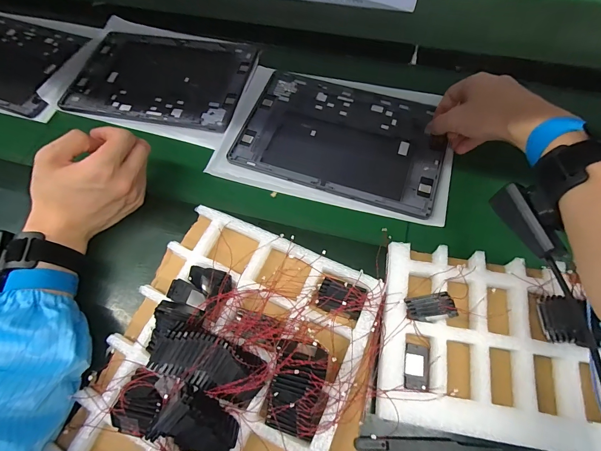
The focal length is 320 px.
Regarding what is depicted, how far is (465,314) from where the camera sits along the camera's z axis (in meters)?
0.306

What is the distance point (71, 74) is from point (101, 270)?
32.0 cm

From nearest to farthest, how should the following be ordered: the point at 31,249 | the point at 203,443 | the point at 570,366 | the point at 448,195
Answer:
1. the point at 203,443
2. the point at 570,366
3. the point at 31,249
4. the point at 448,195

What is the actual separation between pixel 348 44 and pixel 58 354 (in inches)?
20.24

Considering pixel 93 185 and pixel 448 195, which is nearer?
pixel 93 185

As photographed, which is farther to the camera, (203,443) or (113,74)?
(113,74)

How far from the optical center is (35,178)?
1.018 feet

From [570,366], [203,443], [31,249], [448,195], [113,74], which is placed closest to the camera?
[203,443]

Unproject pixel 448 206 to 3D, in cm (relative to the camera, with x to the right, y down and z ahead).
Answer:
(17.0, -2.1, 36.8)

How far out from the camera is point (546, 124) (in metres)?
0.254

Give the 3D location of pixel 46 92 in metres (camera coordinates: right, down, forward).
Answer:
(-0.355, -0.185, 0.450)

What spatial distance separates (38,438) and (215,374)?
140 millimetres

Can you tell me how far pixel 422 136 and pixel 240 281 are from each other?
29.0 centimetres

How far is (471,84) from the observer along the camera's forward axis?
1.112 feet

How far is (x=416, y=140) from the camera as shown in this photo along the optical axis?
40.9cm

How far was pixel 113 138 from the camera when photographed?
1.064ft

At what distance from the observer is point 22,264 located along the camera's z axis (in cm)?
29.1

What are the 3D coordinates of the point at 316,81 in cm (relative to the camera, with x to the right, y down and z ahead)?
(2.3, -20.6, 46.1)

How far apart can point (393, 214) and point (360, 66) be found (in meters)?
0.246

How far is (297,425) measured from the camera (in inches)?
9.87

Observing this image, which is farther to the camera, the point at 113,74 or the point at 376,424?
the point at 113,74

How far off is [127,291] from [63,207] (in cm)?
10.2

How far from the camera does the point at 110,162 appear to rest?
0.316 meters
